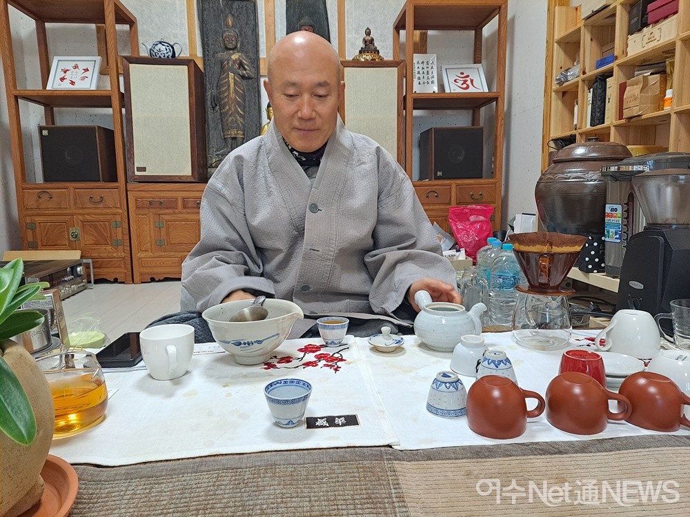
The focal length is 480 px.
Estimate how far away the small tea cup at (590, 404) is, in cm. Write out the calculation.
Opposite edges: (545, 407), (632, 406)
Physical size ~ 10.8 cm
Size in the image = sqrt((632 - 545)**2 + (407 - 406)**2) = 87 px
Distance = focal length * physical size / size in the image = 480 * 10.8 / 87 = 59.6 cm
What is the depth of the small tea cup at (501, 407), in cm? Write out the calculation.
Opposite edges: (466, 407), (545, 407)
Physical size ~ 9.9 cm
Size in the image = 545 - 466 = 79 px
Distance = focal length * physical size / size in the image = 480 * 9.9 / 79 = 60.2 cm
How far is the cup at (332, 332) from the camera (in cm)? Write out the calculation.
Opposite edges: (316, 323), (348, 323)
Physical size ~ 6.1 cm
Size in the image = 348 - 316 = 32 px
Distance = focal length * physical size / size in the image = 480 * 6.1 / 32 = 91.5 cm
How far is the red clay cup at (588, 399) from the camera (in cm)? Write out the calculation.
Opposite edges: (545, 404), (631, 404)
Physical size ~ 10.6 cm
Size in the image = 631 - 545 = 86 px
Distance = focal length * physical size / size in the image = 480 * 10.6 / 86 = 59.2 cm
